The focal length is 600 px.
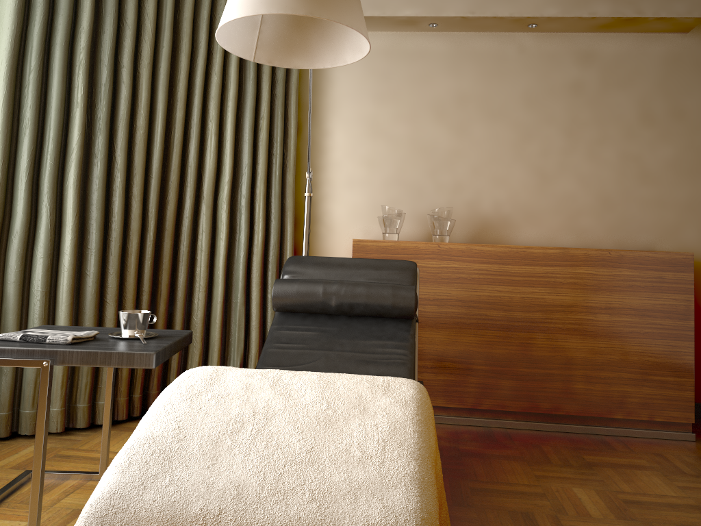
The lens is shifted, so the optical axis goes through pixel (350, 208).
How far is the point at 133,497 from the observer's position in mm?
1043

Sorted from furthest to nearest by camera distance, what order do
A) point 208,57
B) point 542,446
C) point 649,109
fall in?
1. point 649,109
2. point 208,57
3. point 542,446

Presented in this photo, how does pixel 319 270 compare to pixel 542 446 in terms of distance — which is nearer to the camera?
pixel 319 270

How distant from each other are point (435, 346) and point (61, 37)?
7.36 ft

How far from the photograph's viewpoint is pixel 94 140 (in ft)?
8.91

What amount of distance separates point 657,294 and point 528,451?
102 centimetres

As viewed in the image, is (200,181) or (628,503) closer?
(628,503)

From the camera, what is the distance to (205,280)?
3.08 metres

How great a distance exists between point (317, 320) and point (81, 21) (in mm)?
1688

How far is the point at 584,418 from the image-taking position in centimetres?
295

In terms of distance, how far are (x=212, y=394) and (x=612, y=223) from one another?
2.77m

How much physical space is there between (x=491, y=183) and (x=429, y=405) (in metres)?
2.32

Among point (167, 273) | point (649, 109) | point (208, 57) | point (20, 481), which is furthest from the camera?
point (649, 109)

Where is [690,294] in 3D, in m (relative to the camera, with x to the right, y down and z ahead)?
(1.65, 0.42, 2.93)

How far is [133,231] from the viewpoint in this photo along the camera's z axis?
2.82 metres

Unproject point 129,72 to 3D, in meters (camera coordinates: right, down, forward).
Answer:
(-1.03, -0.63, 2.81)

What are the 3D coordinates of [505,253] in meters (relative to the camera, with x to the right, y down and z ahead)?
(0.78, 0.23, 3.03)

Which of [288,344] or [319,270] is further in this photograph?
[319,270]

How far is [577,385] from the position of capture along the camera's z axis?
2.94 metres

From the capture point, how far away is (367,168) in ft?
11.7

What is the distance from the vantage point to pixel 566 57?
3.53 metres

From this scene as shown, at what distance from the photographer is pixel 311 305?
2.34m

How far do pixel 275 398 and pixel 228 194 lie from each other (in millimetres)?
1948
